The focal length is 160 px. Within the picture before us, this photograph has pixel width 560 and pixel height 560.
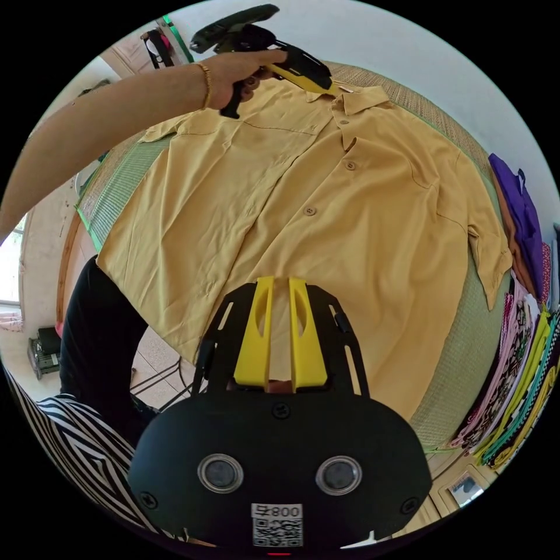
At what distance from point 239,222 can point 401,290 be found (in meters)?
0.208

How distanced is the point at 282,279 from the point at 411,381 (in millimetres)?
214

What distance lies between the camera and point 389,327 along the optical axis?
159 mm

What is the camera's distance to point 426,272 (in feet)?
0.515

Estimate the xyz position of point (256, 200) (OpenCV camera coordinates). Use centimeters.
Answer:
(-3.2, -10.5, 18.7)

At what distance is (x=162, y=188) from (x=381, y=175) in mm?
344

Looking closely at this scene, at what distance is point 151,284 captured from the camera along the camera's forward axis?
190 mm

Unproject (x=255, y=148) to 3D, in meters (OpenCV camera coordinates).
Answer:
(-0.040, -0.206, 0.195)

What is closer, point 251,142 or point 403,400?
point 403,400

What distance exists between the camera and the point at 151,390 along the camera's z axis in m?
0.741

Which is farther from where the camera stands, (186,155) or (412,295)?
(186,155)

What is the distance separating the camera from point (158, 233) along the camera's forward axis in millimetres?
195

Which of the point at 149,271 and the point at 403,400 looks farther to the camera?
the point at 149,271

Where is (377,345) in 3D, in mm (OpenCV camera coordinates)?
(107, 68, 158)

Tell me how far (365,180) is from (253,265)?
7.37 inches

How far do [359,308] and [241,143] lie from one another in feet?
0.953

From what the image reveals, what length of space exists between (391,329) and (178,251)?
0.928 feet

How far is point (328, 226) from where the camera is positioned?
174 millimetres

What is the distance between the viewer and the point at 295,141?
0.190 metres

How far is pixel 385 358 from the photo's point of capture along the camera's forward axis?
0.156m

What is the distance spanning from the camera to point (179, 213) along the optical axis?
0.191 meters
